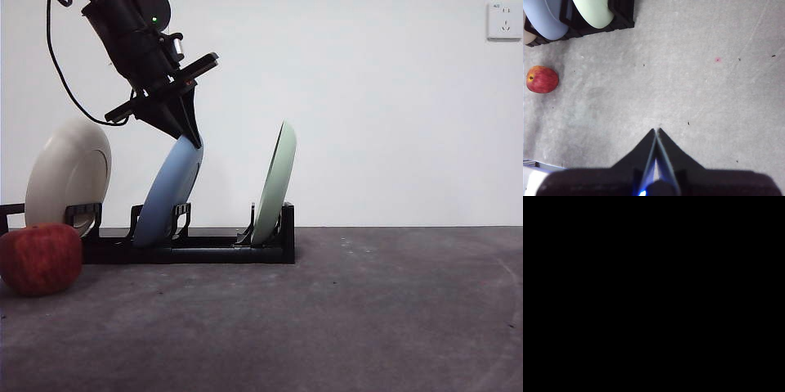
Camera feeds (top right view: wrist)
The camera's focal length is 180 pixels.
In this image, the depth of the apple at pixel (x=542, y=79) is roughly 476 mm.
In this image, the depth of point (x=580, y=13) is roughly 337 mm.
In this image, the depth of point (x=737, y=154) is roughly 315 mm.
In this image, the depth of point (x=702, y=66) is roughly 362 mm.
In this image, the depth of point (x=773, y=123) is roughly 299 mm.
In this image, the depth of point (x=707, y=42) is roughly 364 mm.
